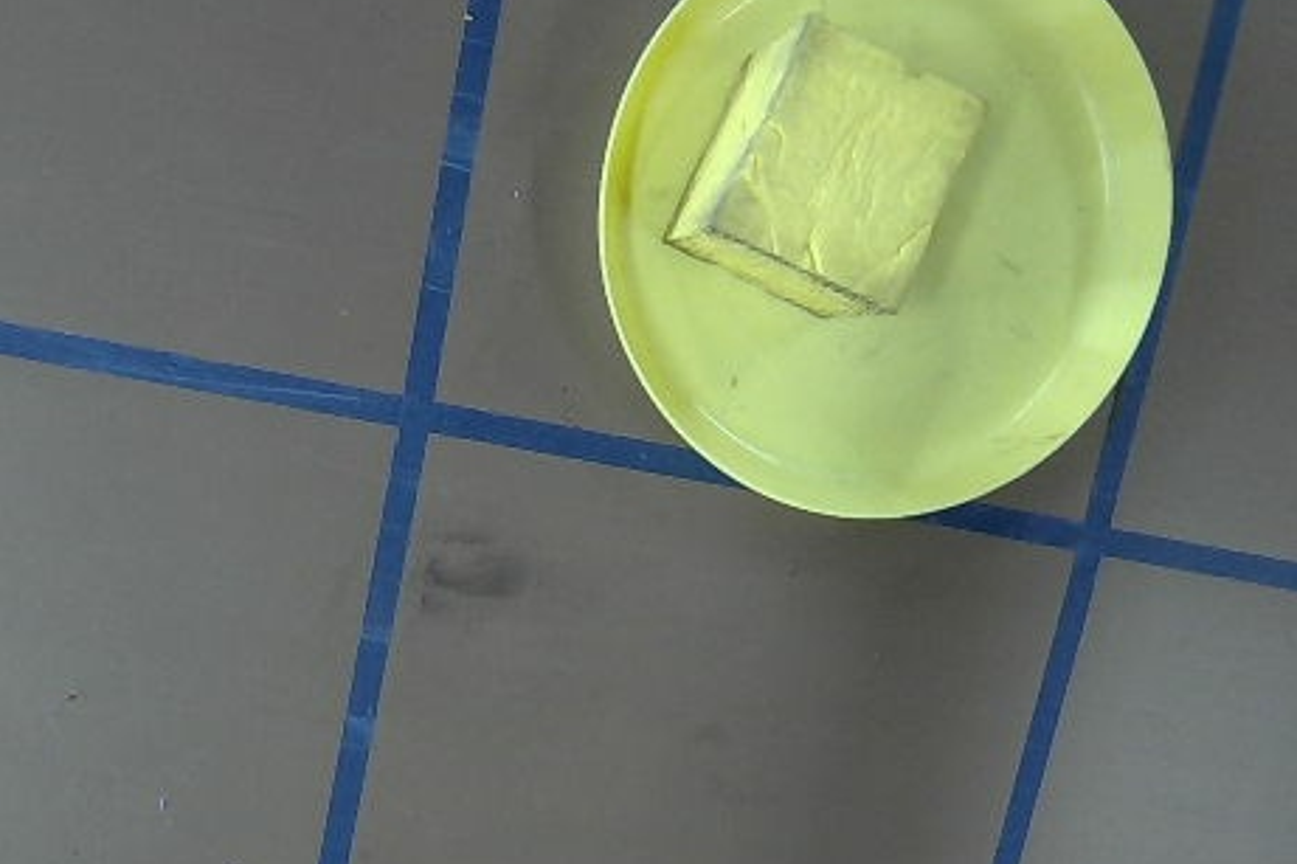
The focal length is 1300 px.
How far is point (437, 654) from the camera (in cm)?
43.0
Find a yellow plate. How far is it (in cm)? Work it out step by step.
Position in the image: (907, 412)
Opposite edges: (600, 225), (1168, 225)
Size in pixels = 1168 - 600 = 568 px
Physical size ≈ 18.3 cm
Depth = focal length × physical size / size in pixels = 1300 × 18.3 / 568 = 41.9 cm
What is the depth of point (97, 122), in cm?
38.7
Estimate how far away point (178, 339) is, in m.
0.402
